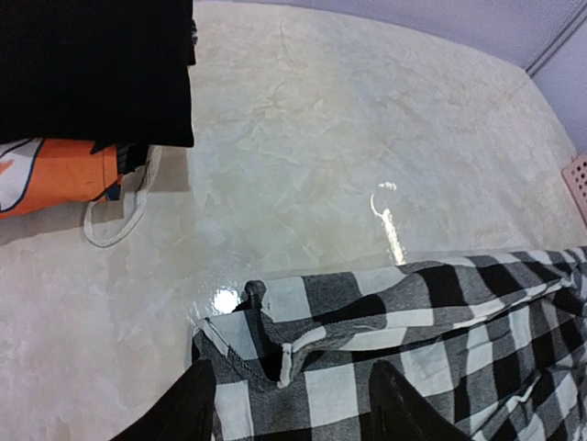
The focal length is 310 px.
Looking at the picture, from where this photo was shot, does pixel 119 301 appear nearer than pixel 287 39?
Yes

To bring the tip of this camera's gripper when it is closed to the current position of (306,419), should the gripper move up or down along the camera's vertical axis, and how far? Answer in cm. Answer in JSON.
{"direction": "down", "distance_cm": 8.5}

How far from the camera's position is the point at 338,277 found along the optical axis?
217 millimetres

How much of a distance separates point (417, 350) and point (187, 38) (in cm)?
30.5

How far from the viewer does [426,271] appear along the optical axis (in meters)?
0.203

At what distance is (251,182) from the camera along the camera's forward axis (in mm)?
251

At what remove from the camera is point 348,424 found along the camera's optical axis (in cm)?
18.8

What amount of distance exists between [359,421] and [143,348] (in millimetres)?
160

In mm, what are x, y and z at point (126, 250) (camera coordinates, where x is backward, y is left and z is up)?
(-202, 119, -25)

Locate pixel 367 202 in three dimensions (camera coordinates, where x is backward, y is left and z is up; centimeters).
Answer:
(-27.2, -6.8, 1.2)

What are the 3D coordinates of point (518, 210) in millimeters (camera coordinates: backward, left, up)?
(-333, -296, 6)

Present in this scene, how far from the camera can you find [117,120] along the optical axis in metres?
0.169

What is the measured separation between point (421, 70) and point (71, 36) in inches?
17.06

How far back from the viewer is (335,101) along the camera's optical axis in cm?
31.7

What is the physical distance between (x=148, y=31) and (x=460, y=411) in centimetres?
38.3

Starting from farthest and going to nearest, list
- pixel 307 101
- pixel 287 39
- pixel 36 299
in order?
pixel 287 39
pixel 307 101
pixel 36 299

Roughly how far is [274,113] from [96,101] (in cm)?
16.8

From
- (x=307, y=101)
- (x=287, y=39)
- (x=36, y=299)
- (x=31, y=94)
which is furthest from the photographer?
(x=287, y=39)

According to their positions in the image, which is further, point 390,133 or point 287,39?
point 287,39

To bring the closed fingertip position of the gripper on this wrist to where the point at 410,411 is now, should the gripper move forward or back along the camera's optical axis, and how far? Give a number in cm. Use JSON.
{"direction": "back", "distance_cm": 3.1}

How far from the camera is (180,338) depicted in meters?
0.188

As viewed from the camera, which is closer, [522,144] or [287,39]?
[287,39]

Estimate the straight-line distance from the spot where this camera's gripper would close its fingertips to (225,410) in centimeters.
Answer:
11.5

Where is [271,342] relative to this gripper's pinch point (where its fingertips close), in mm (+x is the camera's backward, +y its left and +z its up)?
(-93, 12, -27)

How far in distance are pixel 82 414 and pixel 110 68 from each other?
0.229 metres

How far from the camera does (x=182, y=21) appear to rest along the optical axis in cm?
20.5

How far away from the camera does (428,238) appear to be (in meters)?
0.273
